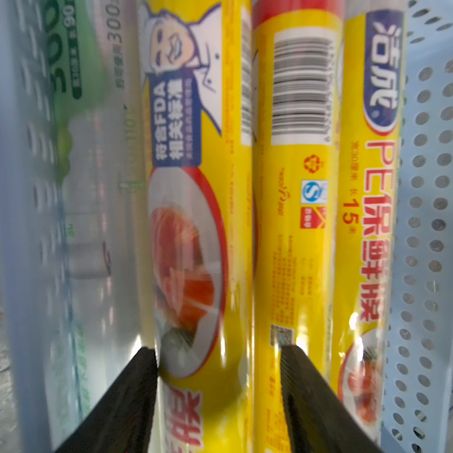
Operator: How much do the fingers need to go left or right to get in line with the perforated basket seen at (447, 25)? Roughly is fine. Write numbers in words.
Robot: One hundred forty-three millimetres to the right
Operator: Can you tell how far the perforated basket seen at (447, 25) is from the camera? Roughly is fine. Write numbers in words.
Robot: One hundred fifty-five millimetres
